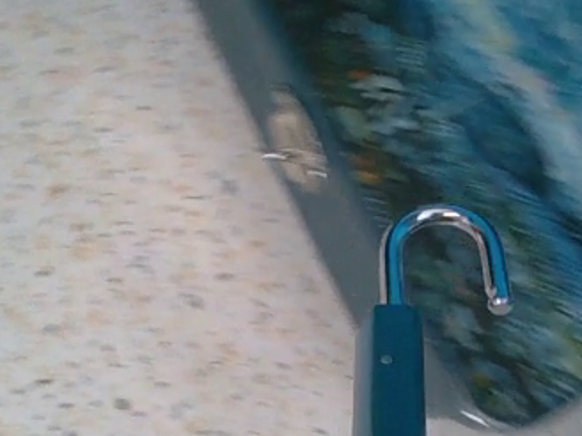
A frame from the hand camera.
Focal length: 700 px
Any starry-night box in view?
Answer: yes
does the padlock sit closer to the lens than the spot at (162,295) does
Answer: yes
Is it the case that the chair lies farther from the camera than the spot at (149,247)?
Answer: not found
